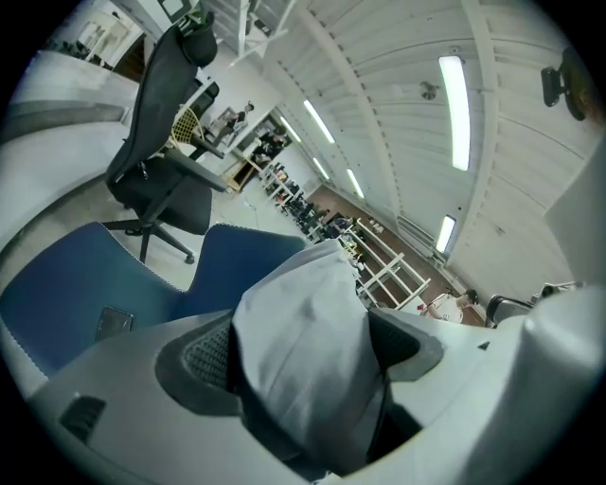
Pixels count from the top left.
From the lens, pixel (290, 170) is about 458 cm away.
The depth gap between pixel (377, 115) and the farther pixel (329, 166) is 284 cm.
The scene depth at pixel (347, 203) is 482 cm.
The nearer to the camera, of pixel (293, 142) and pixel (391, 286), is pixel (391, 286).
The depth of pixel (283, 179) is 438 cm.
